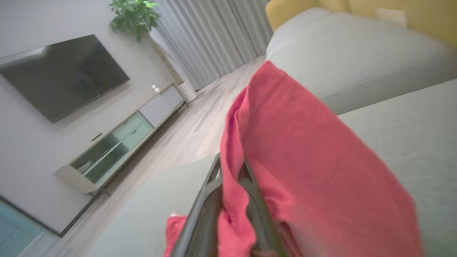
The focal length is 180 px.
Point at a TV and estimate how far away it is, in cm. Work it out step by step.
Location: (61, 75)
Edges: (47, 45), (82, 106)
Span in the image = √((82 − 47)² + (106 − 45)²) = 70 px
Physical span ≈ 75.2 cm
Depth = focal length × physical span / span in the image = 180 × 75.2 / 70 = 193.4 cm
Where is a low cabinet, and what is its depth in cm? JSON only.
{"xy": [117, 150], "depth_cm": 200.7}
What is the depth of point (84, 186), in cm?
173.6
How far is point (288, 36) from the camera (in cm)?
125.1
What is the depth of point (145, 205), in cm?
44.9
